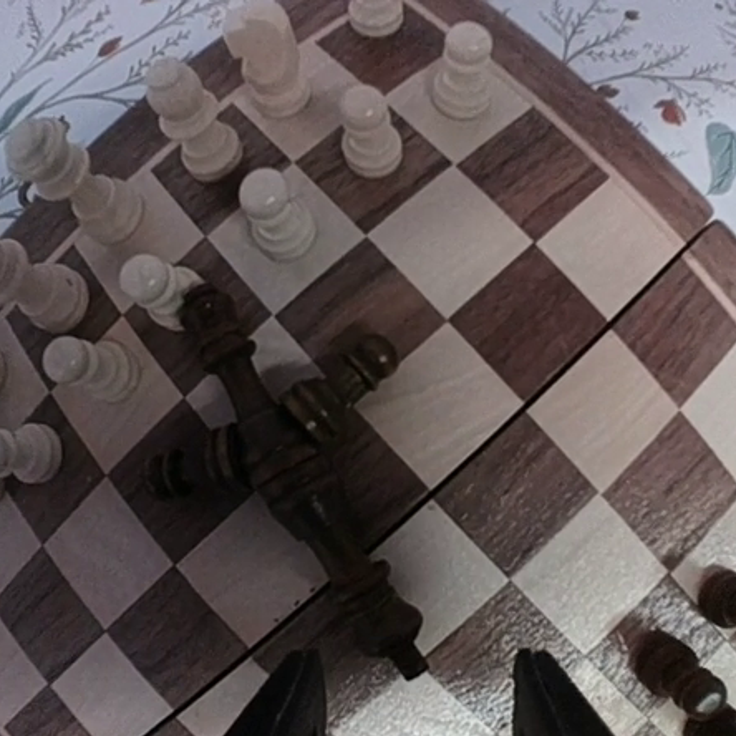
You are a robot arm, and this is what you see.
How far forward along the gripper's axis does the dark pawn at (x=667, y=667) sit relative to the gripper's fingertips? Answer: 1.6 cm
How far forward along the gripper's axis does the board at (x=590, y=421) sit relative to the gripper's fingertips? Answer: 5.6 cm
Aligning with the board at (x=590, y=421). Lateral correction? Vertical correction? Answer: 4.2 cm to the right, 2.2 cm up
How far is the dark pawn at (x=667, y=667) laterally from where the fingertips are? Answer: 6.1 cm to the right
Given the wrist camera frame, should the end effector be moved up or down to point directly at the dark pawn at (x=667, y=667)? Answer: down
